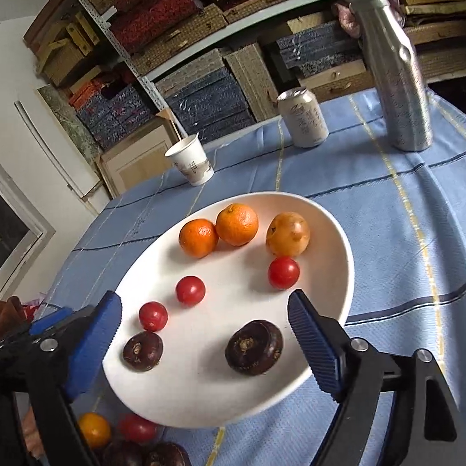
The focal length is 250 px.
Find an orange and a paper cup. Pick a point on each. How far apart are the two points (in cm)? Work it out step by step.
Orange: pixel (237, 223), depth ≈ 25.8 cm
Paper cup: pixel (187, 153), depth ≈ 44.6 cm
Difference across the image ≈ 14.6 cm
Depth difference = 44.6 - 25.8 = 18.8 cm
Total distance = √(difference across the image² + depth difference²) = √(14.6² + 18.8²) = 23.8 cm
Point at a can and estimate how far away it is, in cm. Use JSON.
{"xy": [298, 107], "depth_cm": 32.7}
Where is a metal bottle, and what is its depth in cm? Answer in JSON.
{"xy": [389, 55], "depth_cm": 17.5}
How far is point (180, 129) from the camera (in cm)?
131.4
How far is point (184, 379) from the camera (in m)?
0.186
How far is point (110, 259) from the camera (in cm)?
45.7
